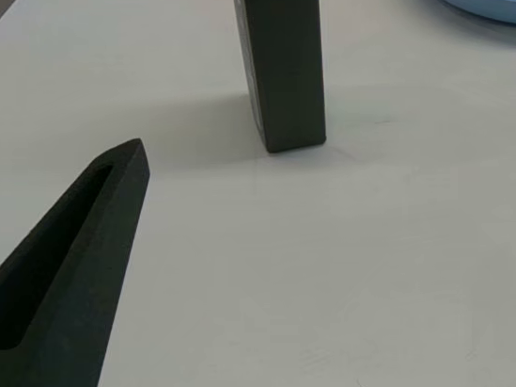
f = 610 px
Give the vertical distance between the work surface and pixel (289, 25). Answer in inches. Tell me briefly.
Its height is 2.8 inches.

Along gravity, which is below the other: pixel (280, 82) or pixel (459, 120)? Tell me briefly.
Pixel (459, 120) is lower.

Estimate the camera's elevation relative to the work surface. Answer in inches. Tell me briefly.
The camera is at 7.8 inches.

